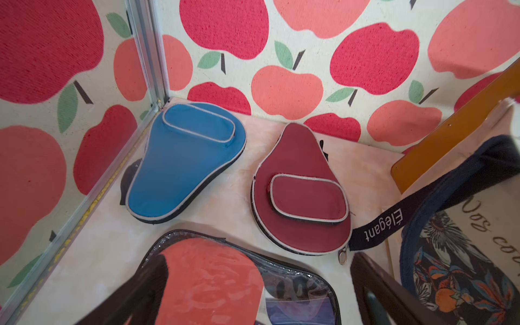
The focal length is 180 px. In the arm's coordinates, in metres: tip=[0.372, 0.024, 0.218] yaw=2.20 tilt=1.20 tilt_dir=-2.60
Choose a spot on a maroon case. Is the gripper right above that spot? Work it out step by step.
Maroon case: pixel (298, 199)
Going straight down, the gripper lands at: (228, 301)
Gap right in the picture ≈ 0.108 m
Gap up in the picture ≈ 0.135 m
Picture right, in the arm's axes = (cos(yaw), sin(yaw)) = (cos(2.20), sin(2.20)) = (-0.589, 0.808)
Picture up, in the arm's axes = (-sin(yaw), cos(yaw)) = (-0.808, -0.589)
Move = gap right × picture right + gap up × picture up = 0.108 × (-0.589, 0.808) + 0.135 × (-0.808, -0.589) = (-0.173, 0.008) m
New position = tip + move = (0.372, 0.024) + (-0.173, 0.008) = (0.199, 0.032) m
Distance to move = √((-0.173)² + 0.008²) = 0.173 m
Lined up (within 0.02 m)? 0.173 ≥ 0.02, so no
